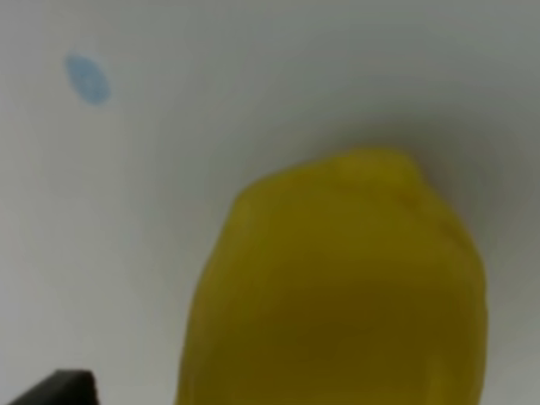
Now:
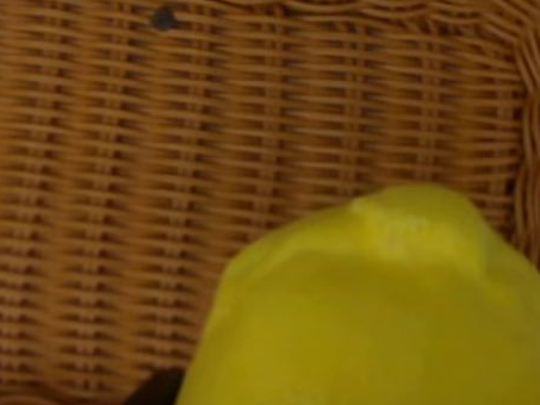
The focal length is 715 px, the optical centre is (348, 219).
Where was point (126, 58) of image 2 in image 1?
out of view
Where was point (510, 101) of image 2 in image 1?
out of view
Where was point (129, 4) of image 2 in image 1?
out of view
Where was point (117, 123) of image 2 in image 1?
out of view
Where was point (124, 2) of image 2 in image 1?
out of view
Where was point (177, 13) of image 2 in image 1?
out of view
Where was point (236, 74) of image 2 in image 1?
out of view
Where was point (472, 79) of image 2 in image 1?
out of view
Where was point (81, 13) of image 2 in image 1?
out of view
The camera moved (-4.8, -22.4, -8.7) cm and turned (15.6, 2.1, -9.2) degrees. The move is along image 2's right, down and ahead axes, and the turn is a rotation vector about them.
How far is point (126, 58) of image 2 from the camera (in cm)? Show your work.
Same point in image 1: out of view, so can't triangulate
Estimated depth ≈ 23.0 cm
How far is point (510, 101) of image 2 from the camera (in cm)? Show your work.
Same point in image 1: out of view, so can't triangulate
Estimated depth ≈ 23.2 cm
